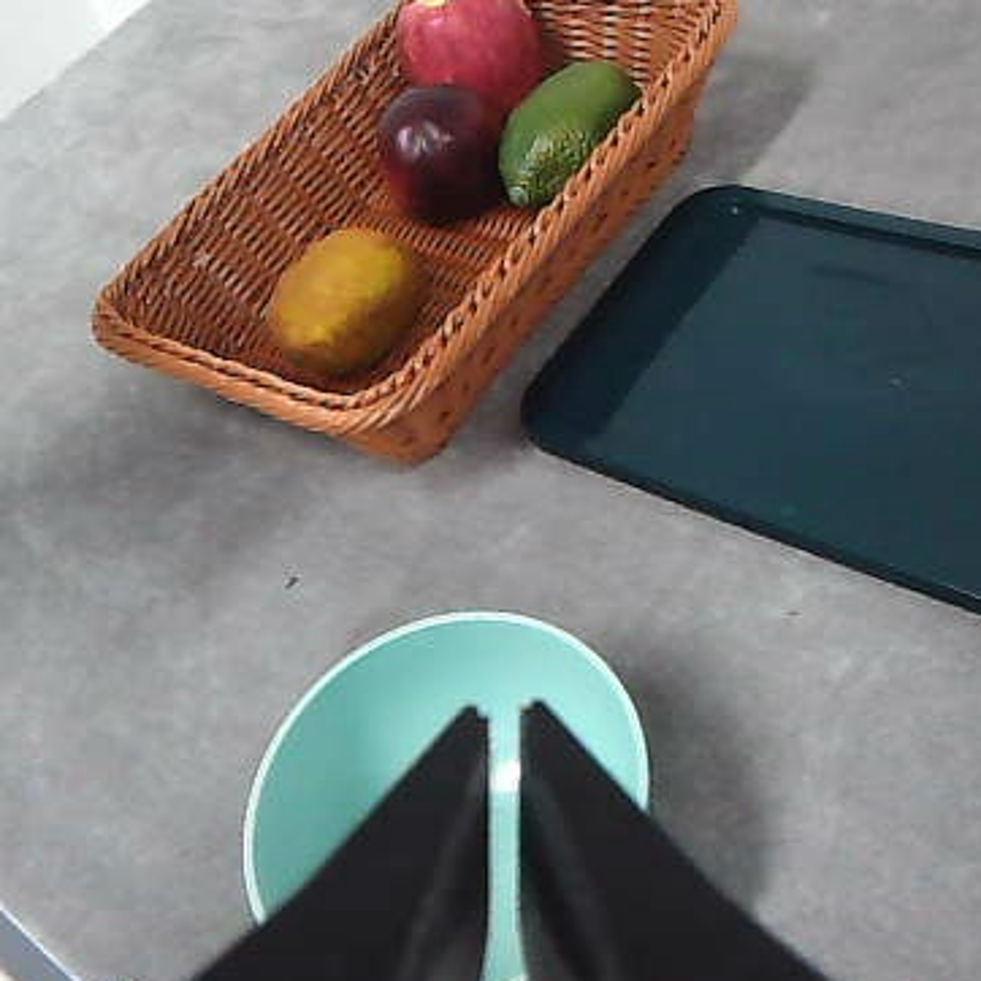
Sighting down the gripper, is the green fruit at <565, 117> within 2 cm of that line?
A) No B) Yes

A) No

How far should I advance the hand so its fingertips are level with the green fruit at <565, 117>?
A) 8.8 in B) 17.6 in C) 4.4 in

B) 17.6 in

